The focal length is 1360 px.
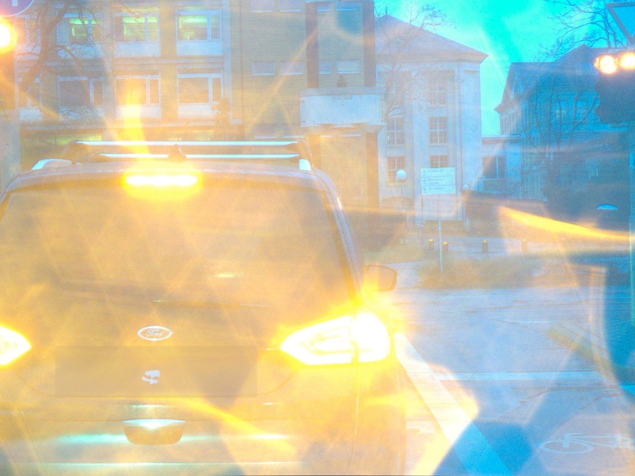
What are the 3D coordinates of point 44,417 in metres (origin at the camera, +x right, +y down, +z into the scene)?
(-0.94, 0.61, 4.69)

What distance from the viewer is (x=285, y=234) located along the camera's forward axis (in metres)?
4.80

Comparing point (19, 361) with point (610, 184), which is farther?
point (610, 184)

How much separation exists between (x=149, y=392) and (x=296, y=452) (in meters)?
0.55

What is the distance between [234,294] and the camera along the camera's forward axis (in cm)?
477

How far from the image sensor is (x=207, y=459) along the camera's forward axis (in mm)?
4666

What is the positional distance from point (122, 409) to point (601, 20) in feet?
38.9

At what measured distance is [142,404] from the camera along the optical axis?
15.4ft

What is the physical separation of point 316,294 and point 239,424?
52 cm

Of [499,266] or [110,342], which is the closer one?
[110,342]

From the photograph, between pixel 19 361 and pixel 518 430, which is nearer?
pixel 19 361

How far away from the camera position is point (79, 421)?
4.67m

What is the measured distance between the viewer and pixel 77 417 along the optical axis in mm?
4738

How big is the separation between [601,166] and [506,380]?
215 centimetres

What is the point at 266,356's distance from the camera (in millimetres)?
4751

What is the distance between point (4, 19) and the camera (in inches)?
494

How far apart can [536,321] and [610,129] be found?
1.88m

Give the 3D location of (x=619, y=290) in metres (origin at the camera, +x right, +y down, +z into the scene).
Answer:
(2.77, 0.48, 12.49)

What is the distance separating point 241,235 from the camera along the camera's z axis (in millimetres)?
4741

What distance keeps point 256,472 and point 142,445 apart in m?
0.40

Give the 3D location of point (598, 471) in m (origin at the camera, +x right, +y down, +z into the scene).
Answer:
(2.56, 2.12, 12.38)
